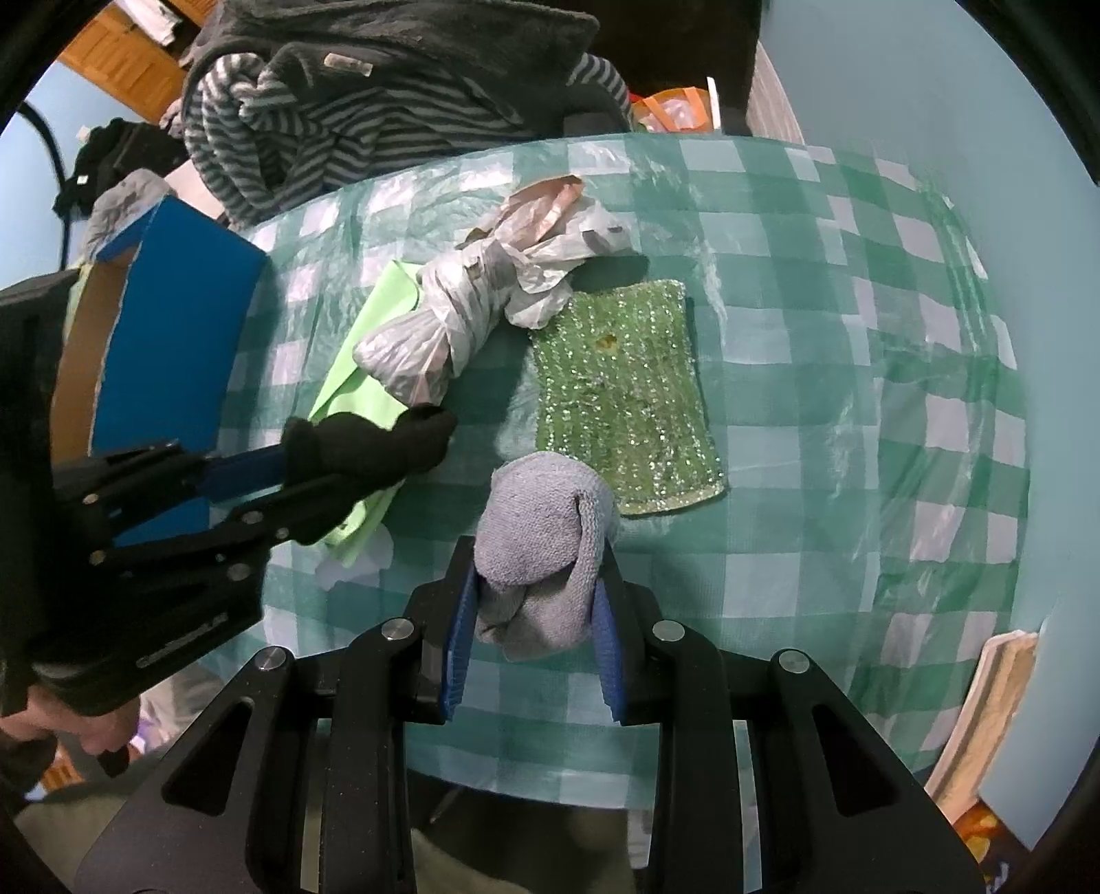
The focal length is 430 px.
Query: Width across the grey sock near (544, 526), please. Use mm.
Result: 32
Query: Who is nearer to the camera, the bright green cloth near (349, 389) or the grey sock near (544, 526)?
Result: grey sock
